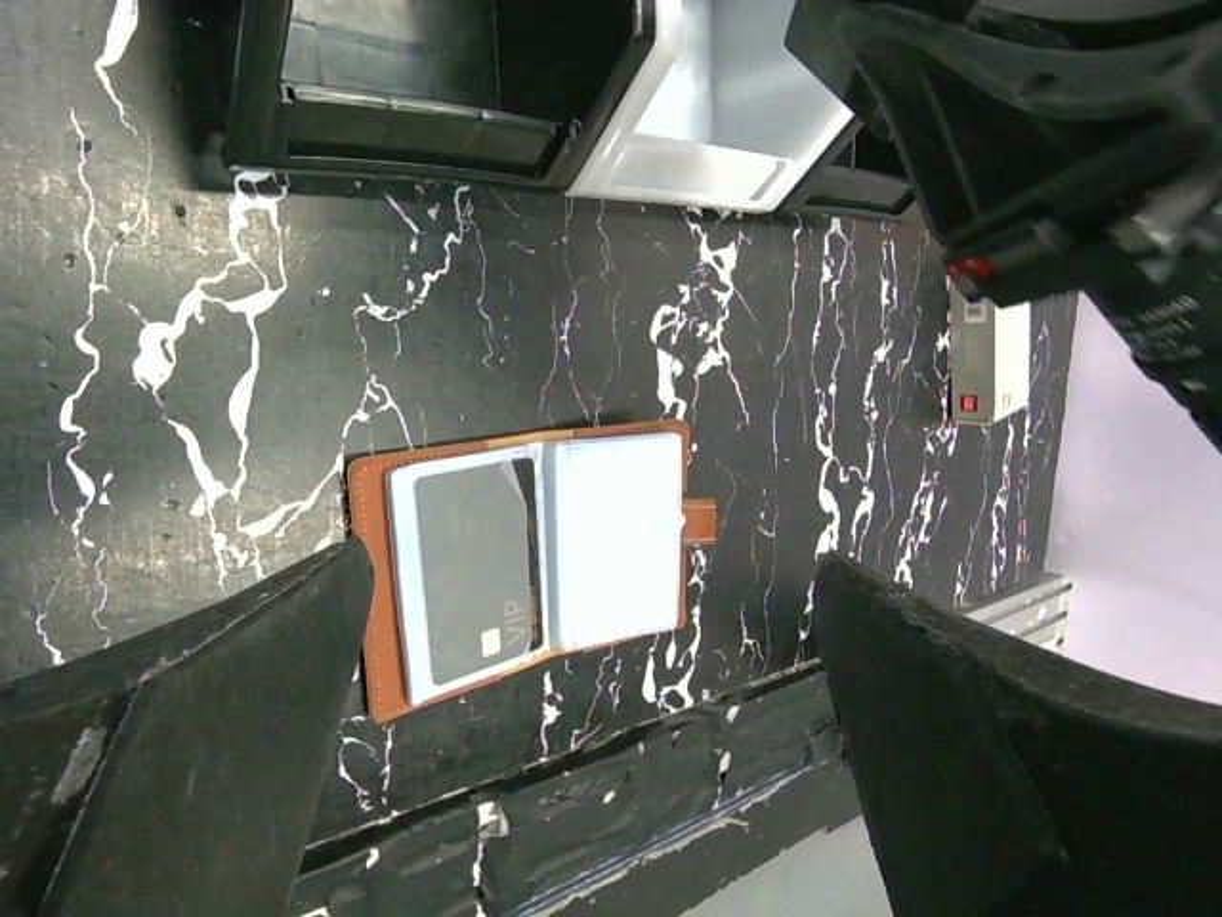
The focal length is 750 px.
Please tell me how long the grey credit card at (x=478, y=511) is.
=> Tip to tip, the grey credit card at (x=478, y=511) measures about 8.3 centimeters.
From the camera, how far is the grey credit card at (x=478, y=511)?
=> The range from the camera to the grey credit card at (x=478, y=511) is 29.8 centimeters.
From the card holder at (x=434, y=511), how far is the grey credit card at (x=478, y=511)?
=> Straight-line distance, the card holder at (x=434, y=511) to the grey credit card at (x=478, y=511): 1.9 centimeters.
Checking: how far is the card holder at (x=434, y=511) from my camera right now?
=> From the lens, the card holder at (x=434, y=511) is about 28.5 centimeters away.
